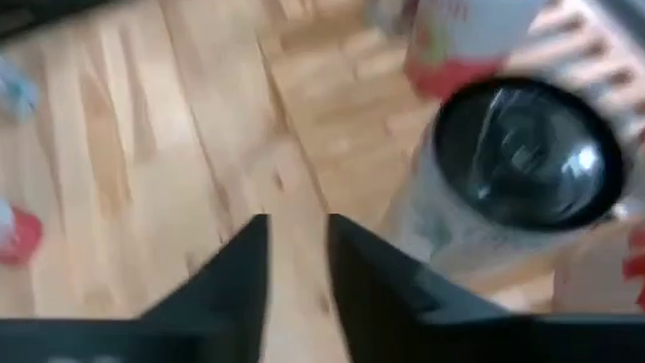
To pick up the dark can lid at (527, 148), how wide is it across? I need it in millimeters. 55 millimeters
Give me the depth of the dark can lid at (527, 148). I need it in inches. 4.7 inches
